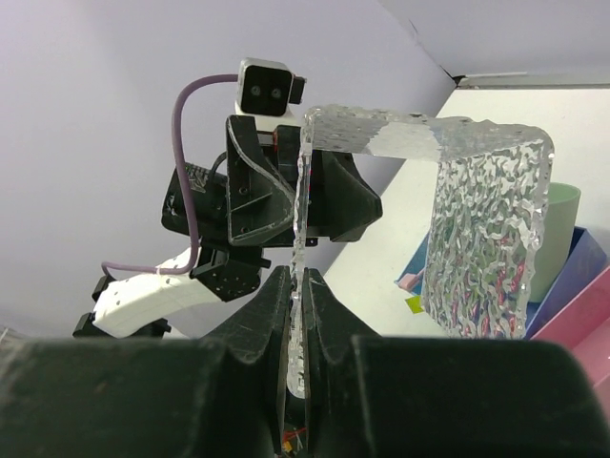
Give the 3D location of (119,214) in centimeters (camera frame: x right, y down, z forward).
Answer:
(-38.4, -2.8, 78.3)

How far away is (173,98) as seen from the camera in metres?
0.742

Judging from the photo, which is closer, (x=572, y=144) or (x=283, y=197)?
(x=283, y=197)

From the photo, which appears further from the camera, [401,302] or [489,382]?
[401,302]

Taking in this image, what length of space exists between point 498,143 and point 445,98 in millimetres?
910

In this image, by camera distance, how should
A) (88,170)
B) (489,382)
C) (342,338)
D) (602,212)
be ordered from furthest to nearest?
1. (88,170)
2. (602,212)
3. (342,338)
4. (489,382)

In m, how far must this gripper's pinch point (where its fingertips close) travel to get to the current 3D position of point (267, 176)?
0.110

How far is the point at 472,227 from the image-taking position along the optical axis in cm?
16.9

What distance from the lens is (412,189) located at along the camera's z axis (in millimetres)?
823

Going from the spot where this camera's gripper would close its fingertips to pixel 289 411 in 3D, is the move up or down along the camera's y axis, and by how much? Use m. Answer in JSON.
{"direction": "down", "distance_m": 0.325}

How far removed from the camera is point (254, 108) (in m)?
0.324

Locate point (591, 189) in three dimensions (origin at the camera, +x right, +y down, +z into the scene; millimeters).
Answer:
(396, -53, 509)

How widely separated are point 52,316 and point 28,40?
1.793ft

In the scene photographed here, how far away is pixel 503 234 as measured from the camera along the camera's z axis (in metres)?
0.147

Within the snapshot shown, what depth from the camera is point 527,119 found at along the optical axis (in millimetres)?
662

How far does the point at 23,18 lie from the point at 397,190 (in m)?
0.776

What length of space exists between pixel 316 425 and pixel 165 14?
2.628 ft

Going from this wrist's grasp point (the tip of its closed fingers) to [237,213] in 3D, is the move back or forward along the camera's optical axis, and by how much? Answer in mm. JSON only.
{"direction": "forward", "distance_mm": 124}

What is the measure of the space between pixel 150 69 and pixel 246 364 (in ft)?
2.608

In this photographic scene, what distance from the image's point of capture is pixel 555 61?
2.153 feet

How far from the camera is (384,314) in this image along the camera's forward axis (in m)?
0.703

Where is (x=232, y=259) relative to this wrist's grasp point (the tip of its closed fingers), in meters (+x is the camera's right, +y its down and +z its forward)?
(-0.069, 0.013, 0.234)

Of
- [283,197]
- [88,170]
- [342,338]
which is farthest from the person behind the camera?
[88,170]

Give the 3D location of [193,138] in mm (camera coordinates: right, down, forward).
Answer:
(-230, -186, 785)

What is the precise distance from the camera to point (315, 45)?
80.9 cm

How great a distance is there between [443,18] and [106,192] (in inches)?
30.10

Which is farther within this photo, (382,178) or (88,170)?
(382,178)
